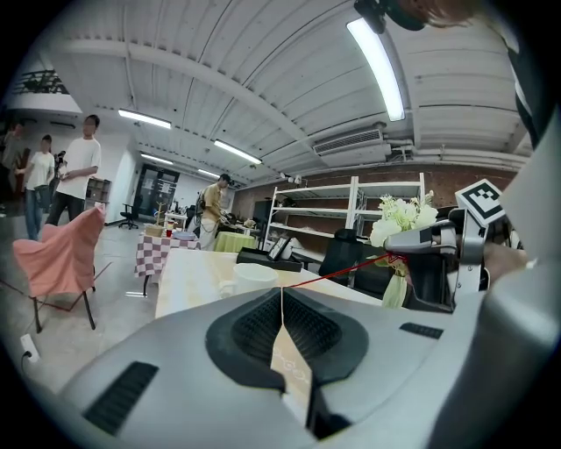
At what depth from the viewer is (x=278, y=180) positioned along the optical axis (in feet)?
13.932

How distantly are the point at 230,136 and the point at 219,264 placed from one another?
10.843 feet

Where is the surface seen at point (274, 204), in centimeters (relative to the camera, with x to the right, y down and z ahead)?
(-14.8, -51.2, 348.4)

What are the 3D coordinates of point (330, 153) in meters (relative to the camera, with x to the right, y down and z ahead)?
(0.979, -1.384, 2.341)

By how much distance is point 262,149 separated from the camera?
3.153 m

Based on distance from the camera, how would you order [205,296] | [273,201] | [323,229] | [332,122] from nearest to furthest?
[205,296] → [332,122] → [323,229] → [273,201]

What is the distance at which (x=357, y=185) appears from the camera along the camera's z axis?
186.4 cm

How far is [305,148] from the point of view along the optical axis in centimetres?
278.5

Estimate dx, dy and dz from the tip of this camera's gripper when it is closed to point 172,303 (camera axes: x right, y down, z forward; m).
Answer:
(-0.219, 0.103, 0.082)

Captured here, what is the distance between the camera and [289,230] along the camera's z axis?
339.1 cm

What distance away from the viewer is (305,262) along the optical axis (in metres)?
1.656

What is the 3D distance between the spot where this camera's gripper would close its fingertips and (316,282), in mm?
450

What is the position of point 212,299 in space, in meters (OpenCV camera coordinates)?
(-0.153, 0.171, 0.257)

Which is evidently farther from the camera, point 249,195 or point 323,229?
point 249,195

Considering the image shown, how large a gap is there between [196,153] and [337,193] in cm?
437.4

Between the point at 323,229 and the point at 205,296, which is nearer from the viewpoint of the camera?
the point at 205,296

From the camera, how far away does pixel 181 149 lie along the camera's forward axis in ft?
11.038

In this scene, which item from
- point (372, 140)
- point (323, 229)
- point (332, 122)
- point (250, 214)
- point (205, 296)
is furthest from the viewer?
point (250, 214)

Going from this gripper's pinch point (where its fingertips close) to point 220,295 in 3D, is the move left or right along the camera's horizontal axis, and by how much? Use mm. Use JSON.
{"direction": "left", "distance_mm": 150}

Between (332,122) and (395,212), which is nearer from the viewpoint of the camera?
(395,212)

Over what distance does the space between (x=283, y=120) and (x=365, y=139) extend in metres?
1.404

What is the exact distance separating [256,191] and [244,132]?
8.375ft

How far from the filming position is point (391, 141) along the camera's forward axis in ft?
5.205

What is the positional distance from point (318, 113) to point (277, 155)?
5.717 ft

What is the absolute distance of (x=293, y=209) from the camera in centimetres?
280.6

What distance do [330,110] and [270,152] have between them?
1932 mm

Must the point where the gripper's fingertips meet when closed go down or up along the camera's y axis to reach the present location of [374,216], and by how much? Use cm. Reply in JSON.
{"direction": "up", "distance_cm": 17.4}
